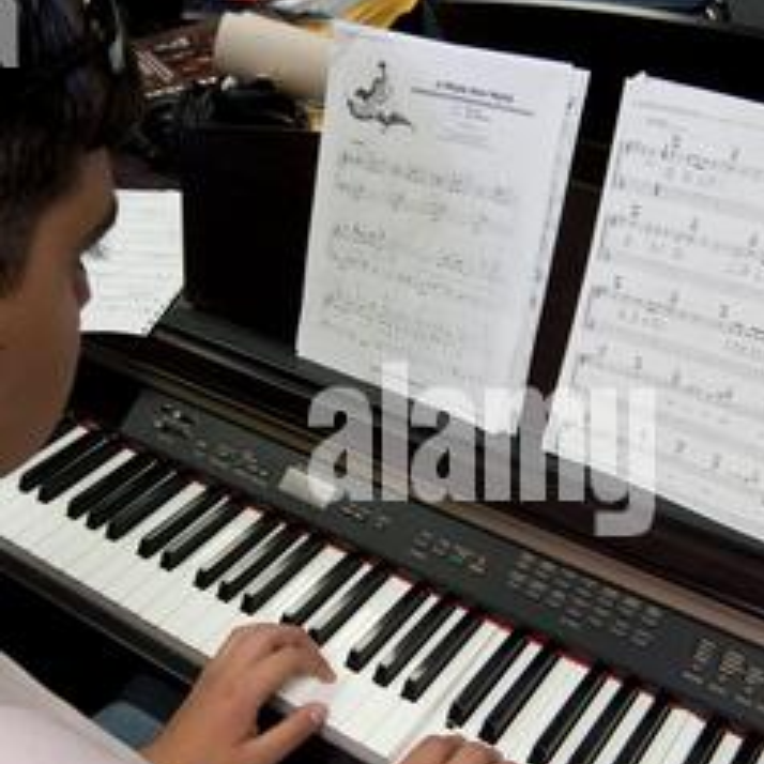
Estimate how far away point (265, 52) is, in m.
1.518
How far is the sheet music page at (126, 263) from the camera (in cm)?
153.7
